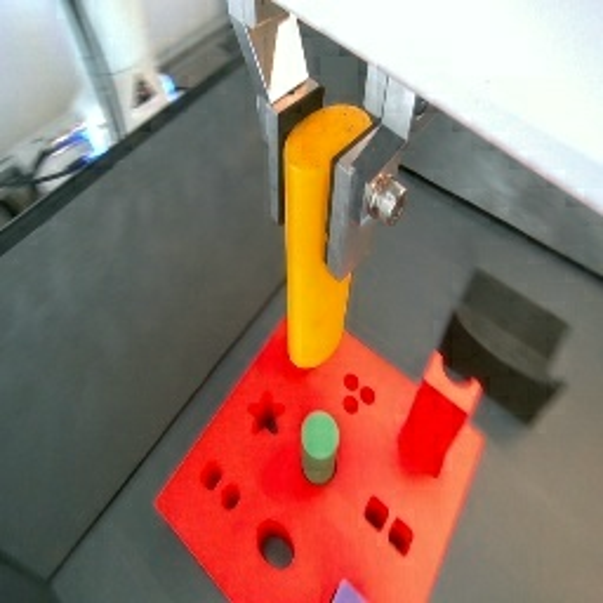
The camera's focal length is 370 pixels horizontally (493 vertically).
[INFO] the board seen at x=236, y=462 camera distance: 361 millimeters.
[INFO] depth separation the surface at x=199, y=526 to the surface at x=126, y=427: 66 millimeters.
[INFO] est. distance the surface at x=126, y=427 to the board seen at x=236, y=462: 134 millimeters.
[INFO] nearer of the surface at x=74, y=267 and the surface at x=587, y=272: The surface at x=74, y=267.
